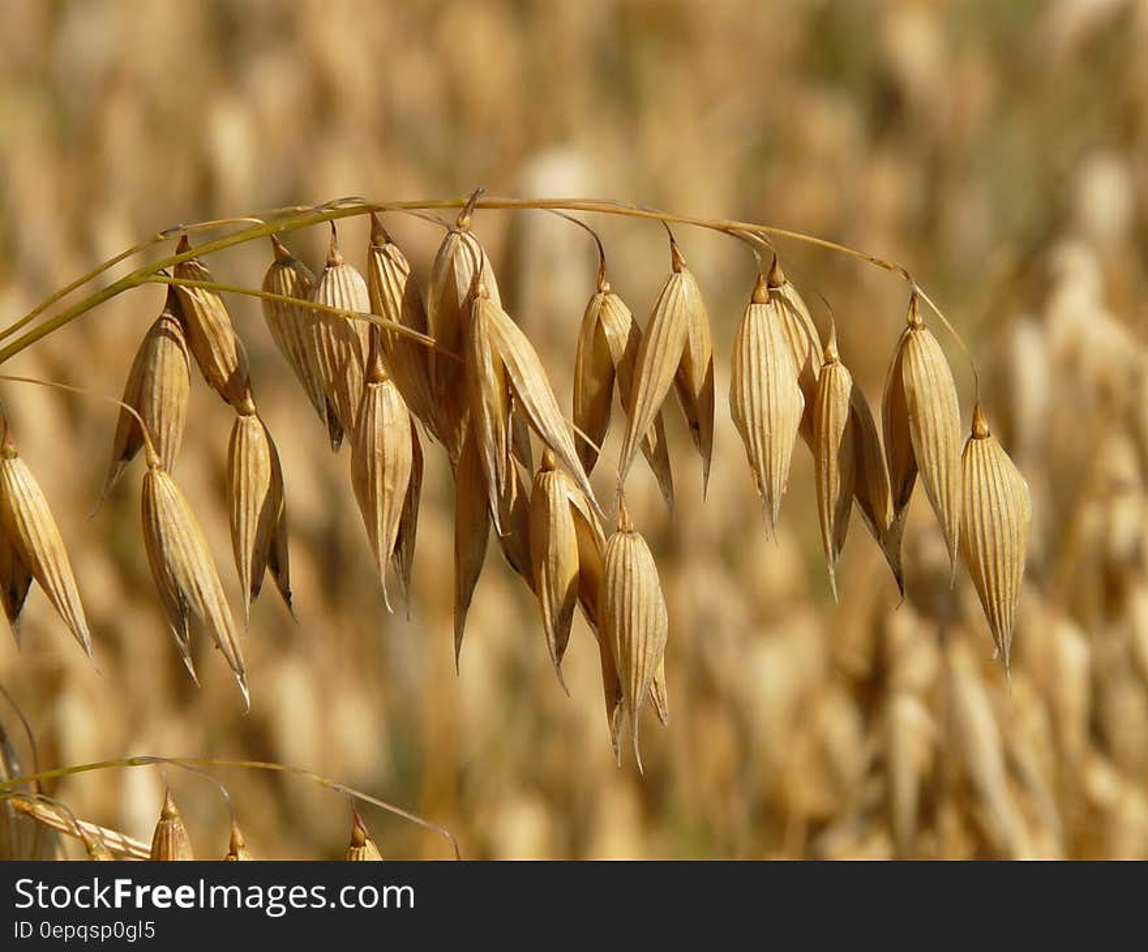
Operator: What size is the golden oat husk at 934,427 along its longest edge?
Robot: Roughly 2.3 cm.
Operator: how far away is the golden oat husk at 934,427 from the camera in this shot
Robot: Roughly 18.2 cm.
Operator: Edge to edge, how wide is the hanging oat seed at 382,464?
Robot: Roughly 0.5 cm.
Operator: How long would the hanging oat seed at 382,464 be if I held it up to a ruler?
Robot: Roughly 2.3 cm.
